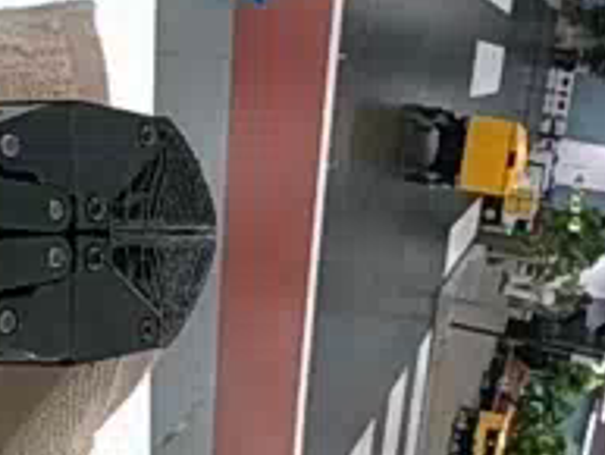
> how far away is the spot at (x=133, y=26) from the camera in this shot
It's 0.56 m away.
> how far away is the spot at (x=374, y=155) from the camera in this shot
It's 3.95 m away.
> how far away is the spot at (x=597, y=111) from the camera in this shot
It's 13.73 m away.
